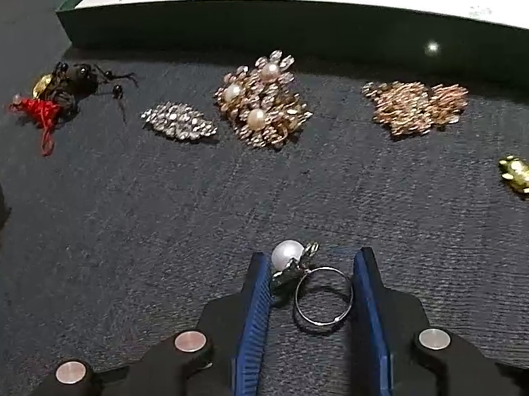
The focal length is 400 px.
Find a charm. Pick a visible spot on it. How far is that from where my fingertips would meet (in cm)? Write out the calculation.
Where the fingertips would meet: at (316, 276), depth: about 12.9 cm
Charm: at (407, 108), depth: about 16.9 cm
Forward = object depth - fingertip depth = 16.9 - 12.9 = 4.0 cm
Right of the fingertips: about 4.0 cm
Down from the fingertips: about -6.1 cm
Distance = sqrt(forward^2 + right^2 + down^2) = sqrt(4.0^2 + 4.0^2 + (-6.1)^2) = 8.3 cm
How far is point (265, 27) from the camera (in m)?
0.193
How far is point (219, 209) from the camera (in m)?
0.155
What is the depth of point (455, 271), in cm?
12.9
